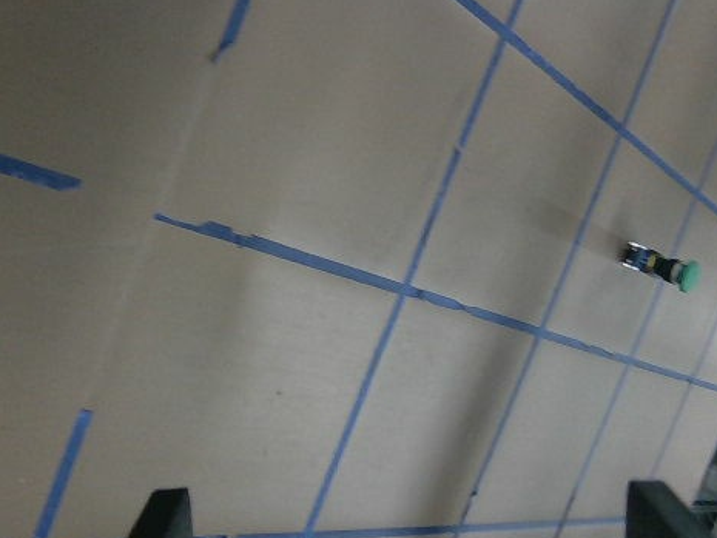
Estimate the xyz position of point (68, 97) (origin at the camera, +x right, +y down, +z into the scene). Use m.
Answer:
(-0.163, -0.096, 0.396)

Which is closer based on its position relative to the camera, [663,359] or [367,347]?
[367,347]

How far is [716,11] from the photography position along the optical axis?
82.7cm

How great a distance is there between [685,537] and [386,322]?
51.0 cm

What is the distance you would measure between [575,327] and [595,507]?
0.36m

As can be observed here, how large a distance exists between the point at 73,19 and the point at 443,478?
58.6 centimetres

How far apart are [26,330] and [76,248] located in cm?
5.6

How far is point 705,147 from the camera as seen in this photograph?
3.005 feet

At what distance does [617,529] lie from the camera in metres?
1.14

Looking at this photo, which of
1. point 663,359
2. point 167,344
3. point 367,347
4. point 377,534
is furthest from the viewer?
point 663,359

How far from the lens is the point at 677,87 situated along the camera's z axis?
0.83 meters

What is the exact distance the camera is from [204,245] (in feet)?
1.60

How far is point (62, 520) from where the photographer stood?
1.594 feet

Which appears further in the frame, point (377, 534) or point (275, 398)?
point (377, 534)

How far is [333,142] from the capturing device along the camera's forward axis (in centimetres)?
52.8

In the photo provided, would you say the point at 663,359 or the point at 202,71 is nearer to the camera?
the point at 202,71

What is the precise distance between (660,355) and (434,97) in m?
0.64

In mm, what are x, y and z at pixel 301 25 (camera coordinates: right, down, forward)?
(-39, -165, 477)

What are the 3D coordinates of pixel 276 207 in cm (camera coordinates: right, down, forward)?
(-5.9, -4.5, 51.4)

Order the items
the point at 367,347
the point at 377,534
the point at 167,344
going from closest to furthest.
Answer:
the point at 167,344, the point at 367,347, the point at 377,534

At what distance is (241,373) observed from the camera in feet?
1.79

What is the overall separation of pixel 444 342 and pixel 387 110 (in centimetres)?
25.1

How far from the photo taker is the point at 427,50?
558mm
